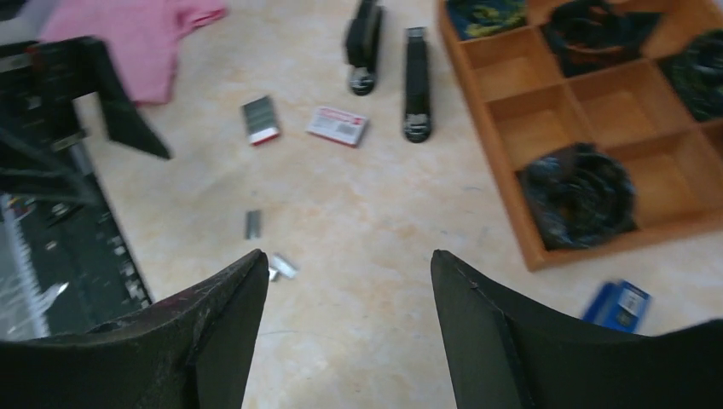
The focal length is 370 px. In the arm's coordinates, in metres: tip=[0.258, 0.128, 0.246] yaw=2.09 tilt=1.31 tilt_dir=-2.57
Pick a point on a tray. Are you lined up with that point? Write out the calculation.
Tray: at (613, 106)
Spot straight below the gripper: (399, 328)
Offset right in the image: about 0.243 m
Offset up in the image: about 0.222 m
Image right, in the arm's axes = (cos(yaw), sin(yaw)) = (cos(2.09), sin(2.09)) = (-0.496, 0.868)
Image up, in the arm's axes = (-sin(yaw), cos(yaw)) = (-0.868, -0.496)
Move = offset right * image right + offset up * image up = 0.243 * (-0.496, 0.868) + 0.222 * (-0.868, -0.496) = (-0.313, 0.101) m
New position = tip + move = (0.258, 0.128) + (-0.313, 0.101) = (-0.055, 0.229) m
Distance to move = sqrt((-0.313)^2 + 0.101^2) = 0.329 m
Lined up (within 0.02 m)? 0.329 >= 0.02, so no
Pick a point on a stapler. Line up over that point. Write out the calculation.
Stapler: at (418, 106)
Spot straight below the gripper: (399, 328)
Offset right in the image: about 0.034 m
Offset up in the image: about 0.216 m
Image right, in the arm's axes = (cos(yaw), sin(yaw)) = (cos(2.09), sin(2.09)) = (-0.496, 0.868)
Image up, in the arm's axes = (-sin(yaw), cos(yaw)) = (-0.868, -0.496)
Move = offset right * image right + offset up * image up = 0.034 * (-0.496, 0.868) + 0.216 * (-0.868, -0.496) = (-0.204, -0.078) m
New position = tip + move = (0.258, 0.128) + (-0.204, -0.078) = (0.054, 0.050) m
Distance to move = sqrt((-0.204)^2 + (-0.078)^2) = 0.218 m
Lined up before the move (within 0.02 m)? 0.218 >= 0.02, so no
